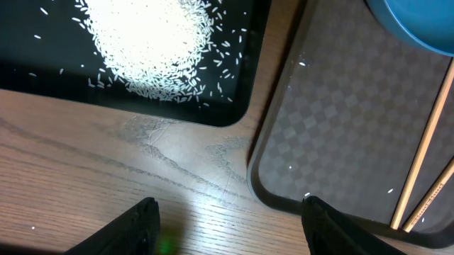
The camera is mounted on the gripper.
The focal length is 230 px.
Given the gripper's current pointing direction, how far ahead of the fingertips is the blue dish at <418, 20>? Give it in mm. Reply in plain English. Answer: The fingertips would come level with the blue dish at <418, 20> after a forward move of 188 mm.
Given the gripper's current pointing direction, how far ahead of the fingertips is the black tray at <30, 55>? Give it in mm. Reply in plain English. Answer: The fingertips would come level with the black tray at <30, 55> after a forward move of 154 mm.
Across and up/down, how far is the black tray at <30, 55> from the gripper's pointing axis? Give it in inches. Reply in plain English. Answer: To line the gripper up with the black tray at <30, 55> in its own frame, it should move 7.4 in to the left and 1.5 in up.
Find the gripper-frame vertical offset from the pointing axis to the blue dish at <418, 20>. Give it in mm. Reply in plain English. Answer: The gripper's vertical error to the blue dish at <418, 20>, expressed in its own frame, is 69 mm up.
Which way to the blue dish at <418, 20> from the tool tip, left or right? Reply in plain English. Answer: Horizontally, the blue dish at <418, 20> is offset from the gripper to the right.
